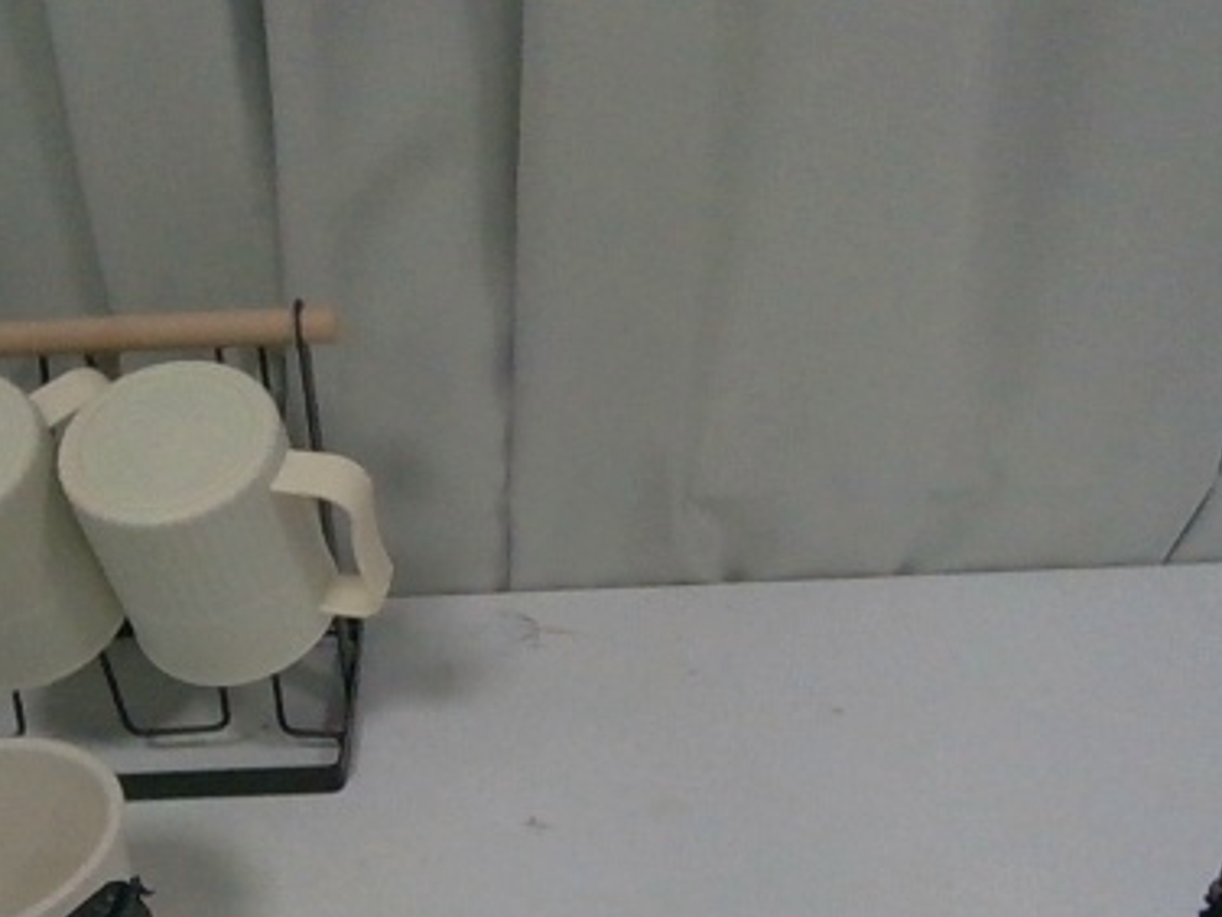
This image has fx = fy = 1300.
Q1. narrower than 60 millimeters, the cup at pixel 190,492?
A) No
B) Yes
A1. A) No

